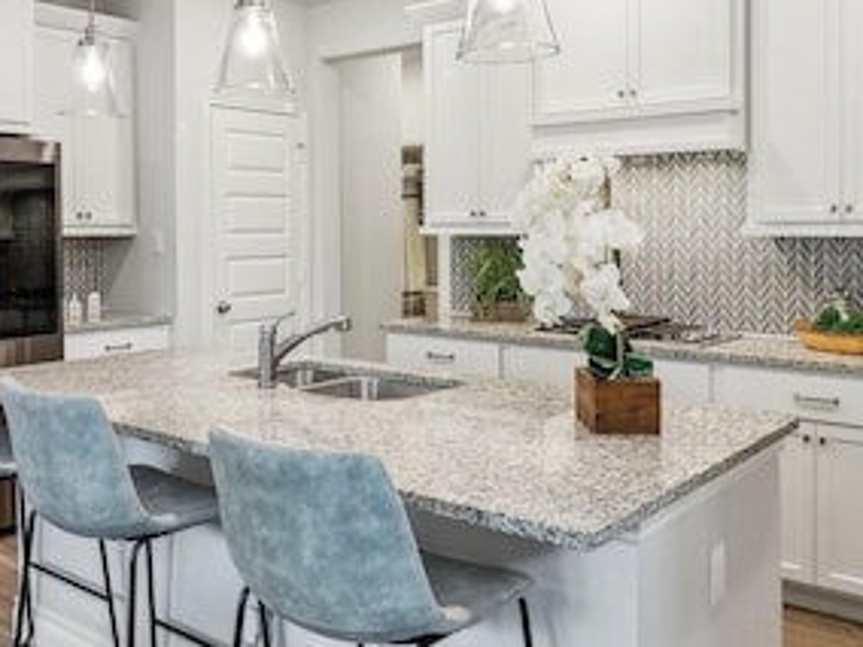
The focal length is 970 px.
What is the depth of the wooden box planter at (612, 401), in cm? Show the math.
Opposite edges: (574, 401), (662, 401)
Real span: about 19.3 cm
Apparent span = 662 - 574 = 88 px
Depth = focal length * real span / apparent span = 970 * 19.3 / 88 = 212.7 cm
